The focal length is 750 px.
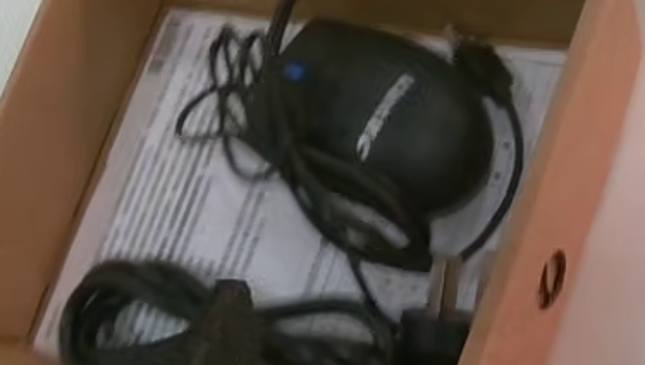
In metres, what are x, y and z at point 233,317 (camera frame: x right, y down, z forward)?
(-0.016, 0.025, 0.139)

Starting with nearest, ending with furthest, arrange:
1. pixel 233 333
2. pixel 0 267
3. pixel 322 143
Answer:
pixel 233 333 → pixel 322 143 → pixel 0 267

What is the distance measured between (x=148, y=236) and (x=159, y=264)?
0.141 ft

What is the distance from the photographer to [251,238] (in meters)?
0.328

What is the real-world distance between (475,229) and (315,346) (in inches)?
2.96

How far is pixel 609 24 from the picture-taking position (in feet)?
0.729

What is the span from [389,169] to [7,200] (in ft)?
0.631

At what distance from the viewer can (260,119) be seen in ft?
0.983

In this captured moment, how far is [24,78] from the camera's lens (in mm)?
361

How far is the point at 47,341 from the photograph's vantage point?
0.372 meters

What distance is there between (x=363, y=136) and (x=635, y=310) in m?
0.110

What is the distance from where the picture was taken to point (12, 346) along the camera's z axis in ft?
1.198

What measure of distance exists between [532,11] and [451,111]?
0.048 metres

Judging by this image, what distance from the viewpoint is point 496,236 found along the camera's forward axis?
265 millimetres

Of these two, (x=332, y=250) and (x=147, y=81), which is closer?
(x=332, y=250)

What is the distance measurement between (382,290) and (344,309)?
0.034m

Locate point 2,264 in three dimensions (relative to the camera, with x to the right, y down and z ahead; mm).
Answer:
(-142, 38, 364)

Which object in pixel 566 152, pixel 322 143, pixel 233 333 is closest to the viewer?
pixel 233 333

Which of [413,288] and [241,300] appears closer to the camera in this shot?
[241,300]

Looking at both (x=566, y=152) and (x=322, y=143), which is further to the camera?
(x=322, y=143)

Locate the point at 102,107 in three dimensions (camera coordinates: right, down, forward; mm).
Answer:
(-104, -35, 391)

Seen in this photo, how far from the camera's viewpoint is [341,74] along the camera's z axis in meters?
0.282

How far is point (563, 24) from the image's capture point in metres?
0.265
